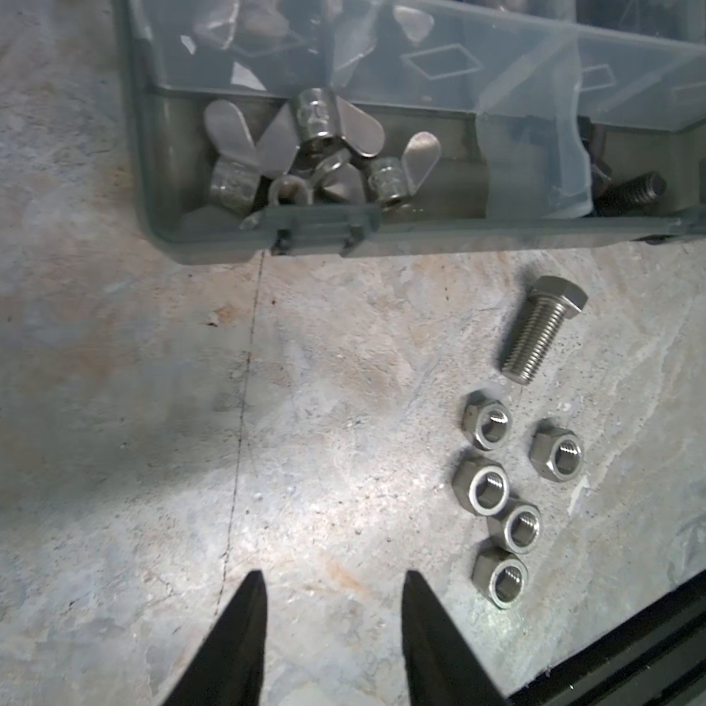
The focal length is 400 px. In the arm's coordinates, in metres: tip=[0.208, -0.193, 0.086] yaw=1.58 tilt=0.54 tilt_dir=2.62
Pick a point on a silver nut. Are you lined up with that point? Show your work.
Silver nut: at (480, 483)
Where the gripper would land: (275, 486)
Offset right in the picture ≈ 0.104 m
Offset up in the picture ≈ -0.008 m
Picture right, in the arm's axes = (cos(yaw), sin(yaw)) = (cos(1.58), sin(1.58)) = (-0.009, 1.000)
Picture up, in the arm's axes = (-sin(yaw), cos(yaw)) = (-1.000, -0.009)
Move = offset right · picture right + offset up · picture up = 0.104 · (-0.009, 1.000) + (-0.008) · (-1.000, -0.009) = (0.007, 0.104) m
Goal = tip + move = (0.208, -0.193) + (0.007, 0.104) = (0.215, -0.089) m
Length of the move = √(0.007² + 0.104²) = 0.104 m
Lined up (within 0.02 m)? 0.104 ≥ 0.02, so no
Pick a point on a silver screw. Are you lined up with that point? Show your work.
Silver screw: at (559, 300)
Where the gripper would land: (275, 486)
Offset right in the picture ≈ 0.136 m
Offset up in the picture ≈ 0.078 m
Picture right, in the arm's axes = (cos(yaw), sin(yaw)) = (cos(1.58), sin(1.58)) = (-0.009, 1.000)
Picture up, in the arm's axes = (-sin(yaw), cos(yaw)) = (-1.000, -0.009)
Move = offset right · picture right + offset up · picture up = 0.136 · (-0.009, 1.000) + 0.078 · (-1.000, -0.009) = (-0.079, 0.135) m
Goal = tip + move = (0.208, -0.193) + (-0.079, 0.135) = (0.129, -0.058) m
Length of the move = √((-0.079)² + 0.135²) = 0.156 m
Lined up (within 0.02 m)? 0.156 ≥ 0.02, so no
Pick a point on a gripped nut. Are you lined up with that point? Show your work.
Gripped nut: at (500, 572)
Where the gripper would land: (275, 486)
Offset right in the picture ≈ 0.115 m
Offset up in the picture ≈ -0.050 m
Picture right, in the arm's axes = (cos(yaw), sin(yaw)) = (cos(1.58), sin(1.58)) = (-0.009, 1.000)
Picture up, in the arm's axes = (-sin(yaw), cos(yaw)) = (-1.000, -0.009)
Move = offset right · picture right + offset up · picture up = 0.115 · (-0.009, 1.000) + (-0.050) · (-1.000, -0.009) = (0.049, 0.115) m
Goal = tip + move = (0.208, -0.193) + (0.049, 0.115) = (0.257, -0.078) m
Length of the move = √(0.049² + 0.115²) = 0.125 m
Lined up (within 0.02 m)? 0.125 ≥ 0.02, so no
